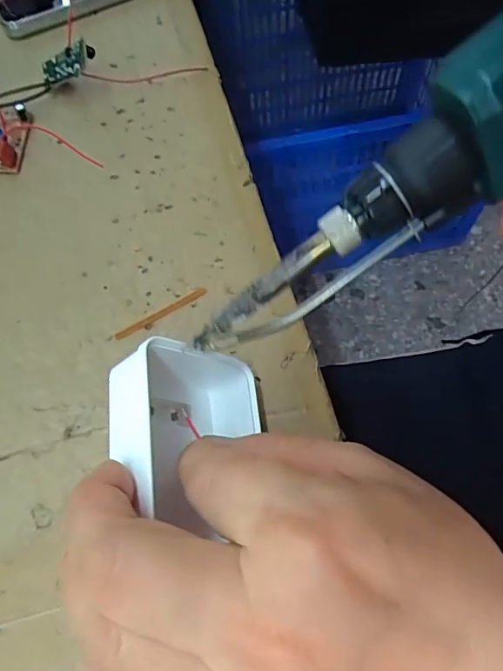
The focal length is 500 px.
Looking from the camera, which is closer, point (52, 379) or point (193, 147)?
point (52, 379)

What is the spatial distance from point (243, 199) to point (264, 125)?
3.852ft

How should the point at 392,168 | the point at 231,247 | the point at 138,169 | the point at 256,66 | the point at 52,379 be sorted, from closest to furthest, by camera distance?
the point at 392,168 → the point at 52,379 → the point at 231,247 → the point at 138,169 → the point at 256,66

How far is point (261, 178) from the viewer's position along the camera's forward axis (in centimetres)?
85.6

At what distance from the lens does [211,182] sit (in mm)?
268

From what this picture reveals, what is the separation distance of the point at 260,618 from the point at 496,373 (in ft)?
1.144

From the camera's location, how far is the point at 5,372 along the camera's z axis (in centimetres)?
22.8

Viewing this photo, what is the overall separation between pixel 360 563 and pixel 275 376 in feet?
0.374

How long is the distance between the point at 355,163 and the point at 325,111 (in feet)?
1.977

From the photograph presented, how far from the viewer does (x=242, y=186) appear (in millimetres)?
267

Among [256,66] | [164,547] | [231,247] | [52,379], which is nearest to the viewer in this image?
[164,547]

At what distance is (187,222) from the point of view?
258 millimetres

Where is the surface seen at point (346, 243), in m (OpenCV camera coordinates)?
(0.028, -0.027, 0.148)

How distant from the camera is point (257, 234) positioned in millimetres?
252

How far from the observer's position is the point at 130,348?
0.232 meters

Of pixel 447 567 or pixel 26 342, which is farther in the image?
pixel 26 342

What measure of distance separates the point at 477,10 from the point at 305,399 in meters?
0.754

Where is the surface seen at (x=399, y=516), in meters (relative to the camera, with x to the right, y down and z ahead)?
(0.036, 0.044, 0.122)

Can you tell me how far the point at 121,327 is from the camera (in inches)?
9.28

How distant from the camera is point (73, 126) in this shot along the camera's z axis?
0.957ft

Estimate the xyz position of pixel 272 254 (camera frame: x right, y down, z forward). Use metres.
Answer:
(0.010, -0.039, 0.247)

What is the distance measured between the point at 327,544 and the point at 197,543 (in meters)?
0.033
